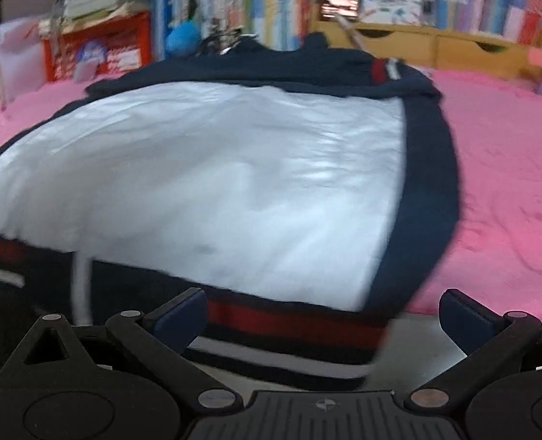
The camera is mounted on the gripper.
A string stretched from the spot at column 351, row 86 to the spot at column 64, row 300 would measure 366 millimetres.
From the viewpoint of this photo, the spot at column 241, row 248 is 189 millimetres away.
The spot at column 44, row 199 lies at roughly 230 millimetres from the camera.
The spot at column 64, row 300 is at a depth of 214 millimetres.
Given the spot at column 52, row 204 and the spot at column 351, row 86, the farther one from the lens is the spot at column 351, row 86.
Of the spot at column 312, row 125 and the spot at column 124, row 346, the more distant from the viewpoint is the spot at column 312, row 125.
